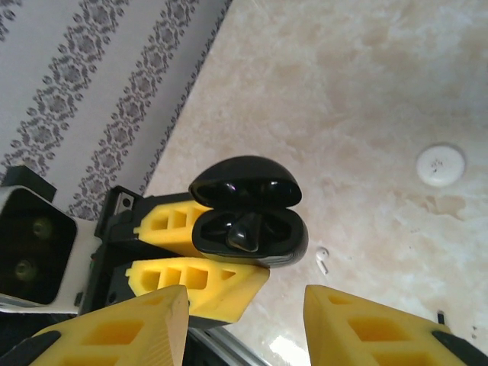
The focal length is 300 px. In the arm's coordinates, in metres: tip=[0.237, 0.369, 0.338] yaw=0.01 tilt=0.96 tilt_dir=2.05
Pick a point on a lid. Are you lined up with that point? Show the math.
Lid: pixel (241, 182)
Spot straight below the gripper: (394, 299)
Offset right in the image ≈ -0.007 m
Offset up in the image ≈ 0.043 m
Image right, in the arm's axes = (cos(yaw), sin(yaw)) = (cos(0.01), sin(0.01)) = (1.000, 0.010)
Image up, in the arm's axes = (-sin(yaw), cos(yaw)) = (-0.010, 1.000)
Move = offset right · image right + offset up · image up = -0.007 · (1.000, 0.010) + 0.043 · (-0.010, 1.000) = (-0.007, 0.043) m
Goal = tip + move = (0.237, 0.369) + (-0.007, 0.043) = (0.230, 0.412) m
Distance to move = √((-0.007)² + 0.043²) = 0.044 m
Lined up (within 0.02 m)? 0.044 ≥ 0.02, so no
